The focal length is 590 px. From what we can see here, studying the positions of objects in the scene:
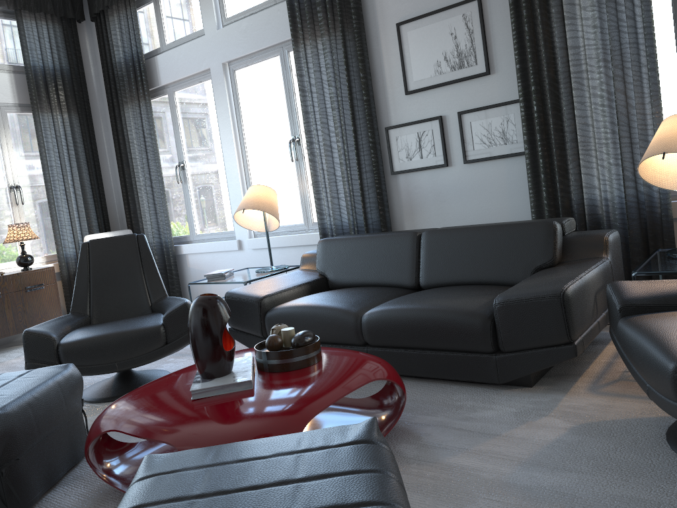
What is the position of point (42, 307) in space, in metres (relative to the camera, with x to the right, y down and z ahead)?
(-2.45, 0.64, 4.86)

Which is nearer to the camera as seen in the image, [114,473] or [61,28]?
[114,473]

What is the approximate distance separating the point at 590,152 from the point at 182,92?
142 inches

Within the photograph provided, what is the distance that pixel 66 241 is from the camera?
542 centimetres

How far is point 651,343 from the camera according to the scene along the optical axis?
5.42 ft

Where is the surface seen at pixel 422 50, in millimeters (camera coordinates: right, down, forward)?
(539, -1149, 3744)

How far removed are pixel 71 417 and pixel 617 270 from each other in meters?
2.42

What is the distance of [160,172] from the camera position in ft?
17.7

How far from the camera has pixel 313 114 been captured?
13.8 feet

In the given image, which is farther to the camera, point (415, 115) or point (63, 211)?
point (63, 211)

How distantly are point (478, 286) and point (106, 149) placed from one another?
4.46 m

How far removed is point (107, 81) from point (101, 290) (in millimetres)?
3002

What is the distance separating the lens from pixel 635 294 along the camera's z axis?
6.49ft

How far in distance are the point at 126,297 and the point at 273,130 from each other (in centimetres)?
188

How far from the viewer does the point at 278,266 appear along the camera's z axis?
4.17 m

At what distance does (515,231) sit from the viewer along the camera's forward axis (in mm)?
2850

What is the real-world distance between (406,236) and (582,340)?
123 cm

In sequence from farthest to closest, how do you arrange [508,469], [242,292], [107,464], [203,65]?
[203,65], [242,292], [107,464], [508,469]

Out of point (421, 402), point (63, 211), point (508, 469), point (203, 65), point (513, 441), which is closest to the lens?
point (508, 469)

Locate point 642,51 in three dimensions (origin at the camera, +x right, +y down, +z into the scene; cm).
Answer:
(153, -90, 296)

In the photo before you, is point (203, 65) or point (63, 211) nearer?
point (203, 65)

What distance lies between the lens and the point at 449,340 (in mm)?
2435

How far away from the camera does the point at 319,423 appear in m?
2.27
